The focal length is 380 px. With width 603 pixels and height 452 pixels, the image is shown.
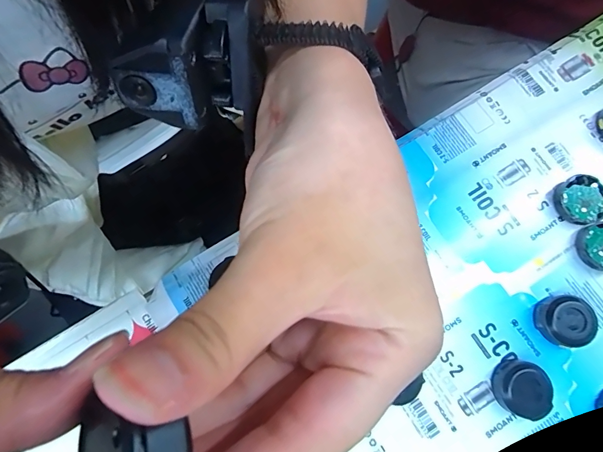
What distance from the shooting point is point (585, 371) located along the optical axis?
227 mm

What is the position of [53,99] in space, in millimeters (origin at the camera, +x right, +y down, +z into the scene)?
(-119, -61, 184)

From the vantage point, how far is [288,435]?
82 mm

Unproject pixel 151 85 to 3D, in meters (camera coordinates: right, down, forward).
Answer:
(-0.048, -0.045, 0.124)

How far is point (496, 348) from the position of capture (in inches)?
9.08

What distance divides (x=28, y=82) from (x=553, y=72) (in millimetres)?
321

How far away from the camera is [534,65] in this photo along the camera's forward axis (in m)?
0.275

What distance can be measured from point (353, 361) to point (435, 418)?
16.7 centimetres

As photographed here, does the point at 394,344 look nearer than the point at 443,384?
Yes

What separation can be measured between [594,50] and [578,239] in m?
0.142

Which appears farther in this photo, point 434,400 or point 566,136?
point 566,136

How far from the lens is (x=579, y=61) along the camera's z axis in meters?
0.274

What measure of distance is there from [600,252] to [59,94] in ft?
1.025

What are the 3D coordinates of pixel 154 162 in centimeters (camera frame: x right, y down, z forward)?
(-12.0, -5.2, 31.4)

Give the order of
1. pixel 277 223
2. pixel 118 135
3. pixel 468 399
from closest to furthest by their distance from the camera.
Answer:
pixel 277 223, pixel 468 399, pixel 118 135

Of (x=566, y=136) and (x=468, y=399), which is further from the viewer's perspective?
(x=566, y=136)

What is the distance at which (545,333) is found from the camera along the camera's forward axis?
9.03 inches

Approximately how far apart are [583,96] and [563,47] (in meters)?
0.040

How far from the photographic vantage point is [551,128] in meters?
0.263

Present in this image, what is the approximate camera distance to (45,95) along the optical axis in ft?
0.587

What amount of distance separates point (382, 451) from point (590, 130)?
0.250 metres

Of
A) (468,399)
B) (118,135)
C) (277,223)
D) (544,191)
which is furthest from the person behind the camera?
(118,135)

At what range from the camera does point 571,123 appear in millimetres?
266
